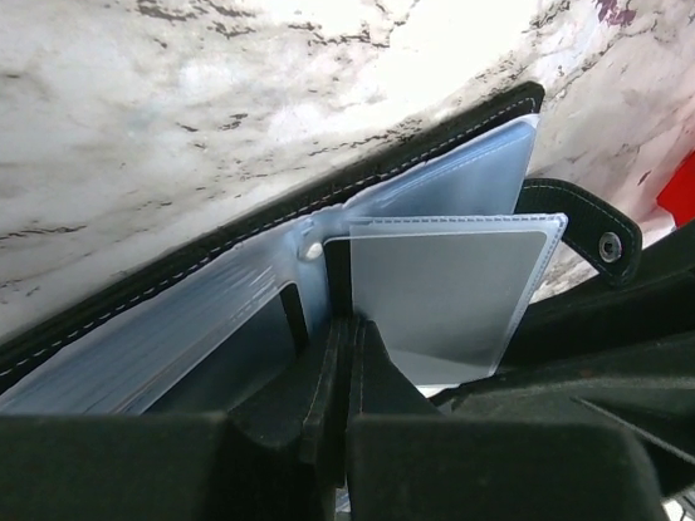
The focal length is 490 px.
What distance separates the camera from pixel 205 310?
0.343 ft

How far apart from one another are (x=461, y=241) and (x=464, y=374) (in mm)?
71

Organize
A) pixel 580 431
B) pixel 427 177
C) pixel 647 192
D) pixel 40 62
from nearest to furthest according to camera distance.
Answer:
1. pixel 580 431
2. pixel 40 62
3. pixel 427 177
4. pixel 647 192

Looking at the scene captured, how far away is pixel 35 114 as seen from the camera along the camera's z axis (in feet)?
0.23

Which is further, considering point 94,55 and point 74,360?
point 74,360

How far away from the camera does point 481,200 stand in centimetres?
13.8

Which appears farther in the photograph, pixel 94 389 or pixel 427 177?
pixel 427 177

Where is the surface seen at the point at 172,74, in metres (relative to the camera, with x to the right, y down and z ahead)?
(-0.026, -0.028, 0.076)

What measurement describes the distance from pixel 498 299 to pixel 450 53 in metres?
0.07

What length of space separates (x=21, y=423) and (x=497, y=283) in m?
0.11

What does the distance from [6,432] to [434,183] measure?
10.4 cm

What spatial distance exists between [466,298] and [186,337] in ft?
0.24

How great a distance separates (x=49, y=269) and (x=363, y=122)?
6.6 cm

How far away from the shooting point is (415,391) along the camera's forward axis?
0.290 ft

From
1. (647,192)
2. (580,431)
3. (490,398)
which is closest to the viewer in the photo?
(580,431)

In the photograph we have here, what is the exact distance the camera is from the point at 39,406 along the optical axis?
0.302ft

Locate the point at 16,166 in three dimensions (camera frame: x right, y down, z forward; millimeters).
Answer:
(-47, -13, 72)

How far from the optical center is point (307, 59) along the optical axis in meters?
0.09

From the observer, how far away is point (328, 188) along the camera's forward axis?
111 millimetres

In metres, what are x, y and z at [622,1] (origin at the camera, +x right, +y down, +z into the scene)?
(0.077, -0.073, 0.134)

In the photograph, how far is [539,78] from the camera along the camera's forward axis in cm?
13.4

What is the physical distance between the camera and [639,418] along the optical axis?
0.14 m
